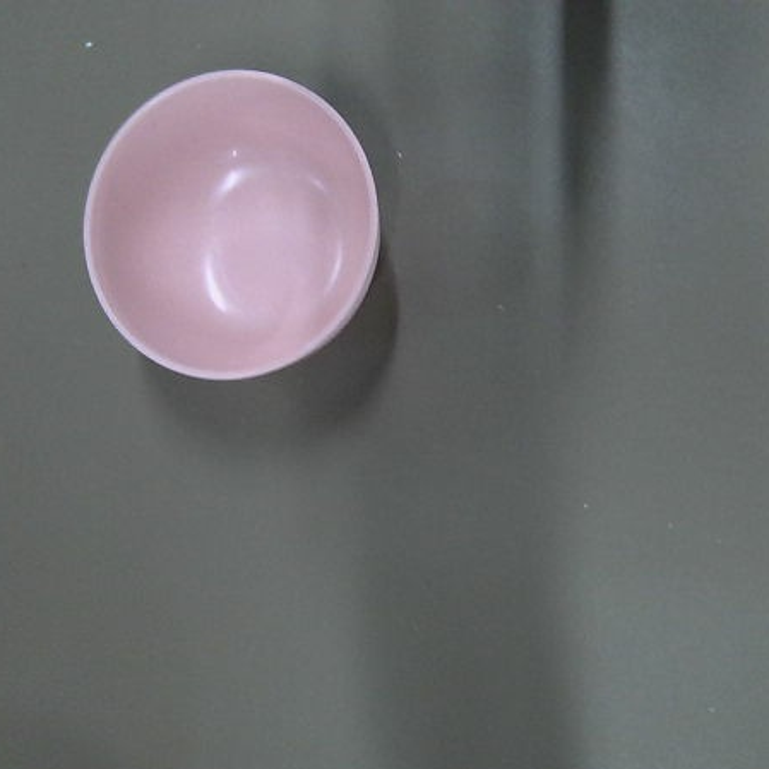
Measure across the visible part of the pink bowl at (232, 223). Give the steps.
True size ≈ 13.5 cm
Edge pixels: (231, 71), (231, 377)
Size in pixels = 377 − 71 = 306 px
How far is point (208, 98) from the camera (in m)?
0.359
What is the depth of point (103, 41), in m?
0.419
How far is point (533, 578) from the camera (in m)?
0.374
